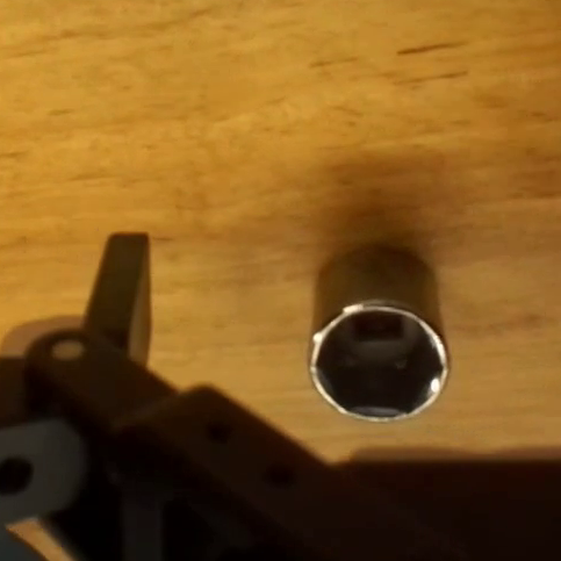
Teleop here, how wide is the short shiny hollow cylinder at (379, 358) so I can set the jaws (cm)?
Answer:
2.4 centimeters
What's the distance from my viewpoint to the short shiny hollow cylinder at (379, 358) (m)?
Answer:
0.167 meters
